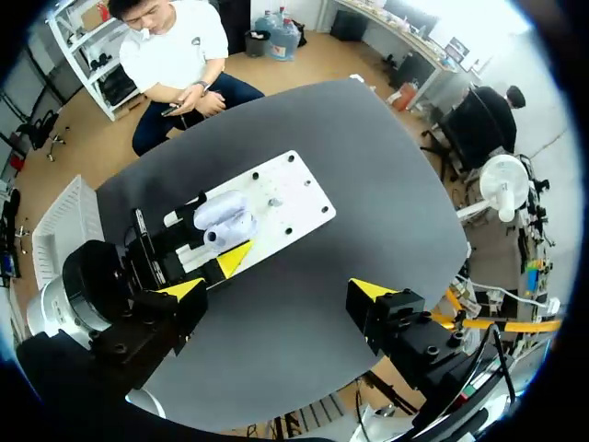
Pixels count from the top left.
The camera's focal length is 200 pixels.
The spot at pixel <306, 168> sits 38 cm from the camera.
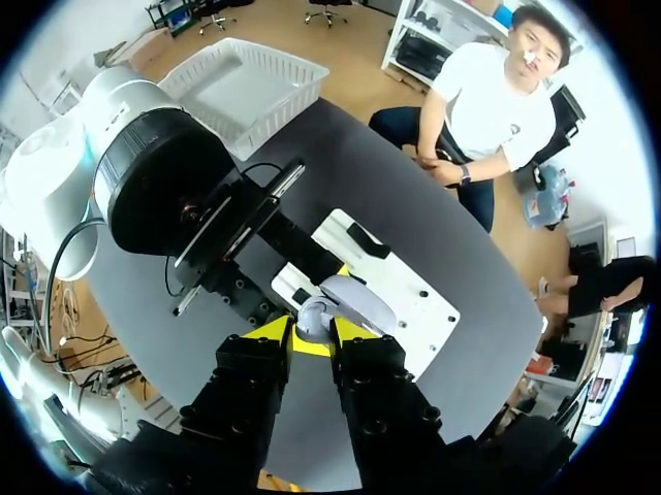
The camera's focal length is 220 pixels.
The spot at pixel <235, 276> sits 13 cm from the camera.
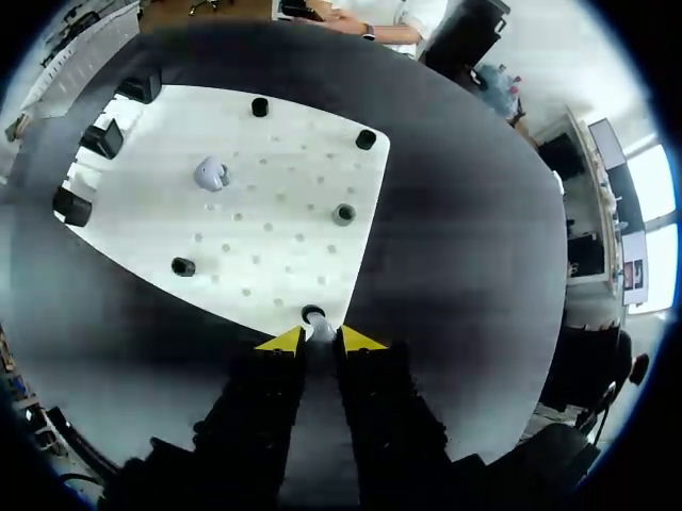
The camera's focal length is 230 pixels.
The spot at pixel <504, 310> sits 16 cm from the camera.
